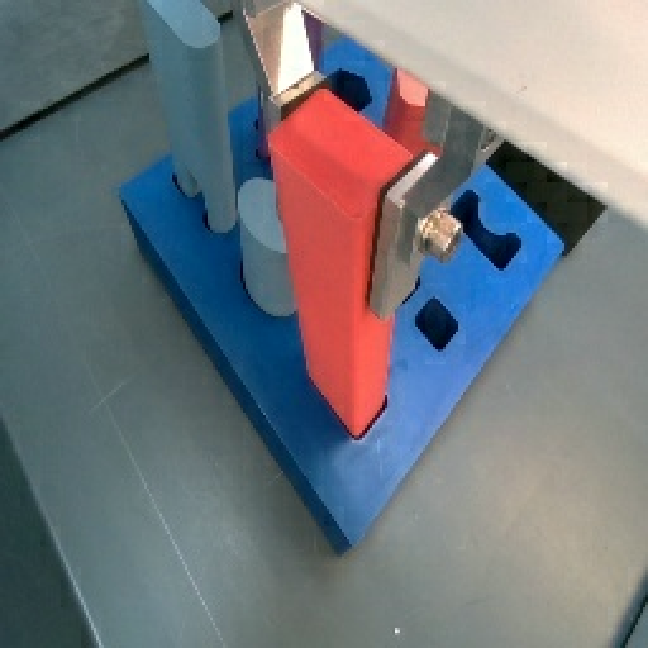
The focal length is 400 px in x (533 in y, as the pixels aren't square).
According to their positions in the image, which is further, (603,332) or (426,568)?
(603,332)

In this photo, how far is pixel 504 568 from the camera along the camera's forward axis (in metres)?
0.252

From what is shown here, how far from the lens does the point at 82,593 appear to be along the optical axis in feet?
0.736

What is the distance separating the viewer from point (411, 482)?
26.6cm

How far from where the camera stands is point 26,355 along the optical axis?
271mm

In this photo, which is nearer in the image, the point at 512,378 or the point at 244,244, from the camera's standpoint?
the point at 244,244

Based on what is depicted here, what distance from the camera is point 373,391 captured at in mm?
201

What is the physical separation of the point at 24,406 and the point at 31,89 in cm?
21.6

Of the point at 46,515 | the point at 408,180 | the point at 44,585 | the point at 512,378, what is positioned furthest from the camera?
the point at 512,378

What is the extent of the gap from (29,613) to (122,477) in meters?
0.068

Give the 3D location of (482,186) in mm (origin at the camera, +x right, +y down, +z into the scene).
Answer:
(127, -81, 302)

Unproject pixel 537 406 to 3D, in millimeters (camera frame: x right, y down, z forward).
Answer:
(167, 45, 296)

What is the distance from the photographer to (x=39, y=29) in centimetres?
33.5

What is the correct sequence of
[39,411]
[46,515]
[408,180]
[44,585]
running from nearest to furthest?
1. [408,180]
2. [44,585]
3. [46,515]
4. [39,411]

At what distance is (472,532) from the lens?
0.848 ft

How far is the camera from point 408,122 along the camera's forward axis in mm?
254

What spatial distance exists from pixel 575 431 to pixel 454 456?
0.099 metres

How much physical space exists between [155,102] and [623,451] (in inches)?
17.69

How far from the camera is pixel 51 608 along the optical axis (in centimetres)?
20.6

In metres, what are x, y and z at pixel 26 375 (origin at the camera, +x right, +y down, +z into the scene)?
(-0.196, 0.025, 0.266)

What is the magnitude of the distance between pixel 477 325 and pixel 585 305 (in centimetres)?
14.8

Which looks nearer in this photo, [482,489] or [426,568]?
[426,568]

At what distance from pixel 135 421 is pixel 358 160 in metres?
0.215
